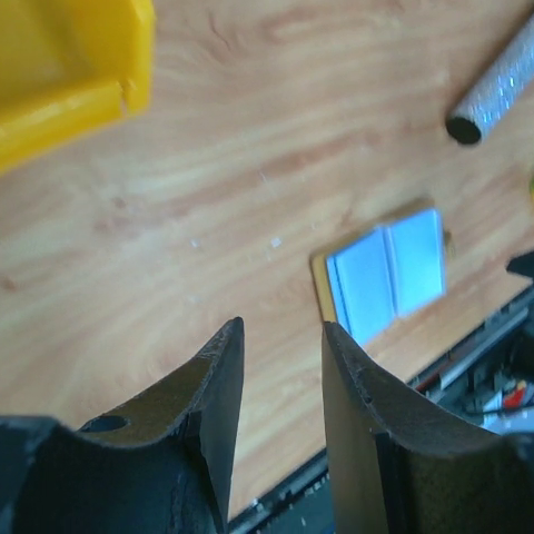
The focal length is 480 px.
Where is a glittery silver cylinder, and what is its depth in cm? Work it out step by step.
Position in the image: (525, 49)
Edge pixels: (503, 53), (532, 77)
Span in pixels = √((532 − 503)² + (77 − 53)²) = 38 px
Real span ≈ 3.8 cm
Distance = focal length × real span ÷ span in pixels = 480 × 3.8 ÷ 38 = 48.0 cm
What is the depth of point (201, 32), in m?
0.31
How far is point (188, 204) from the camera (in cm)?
32.5
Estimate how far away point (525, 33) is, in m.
0.48
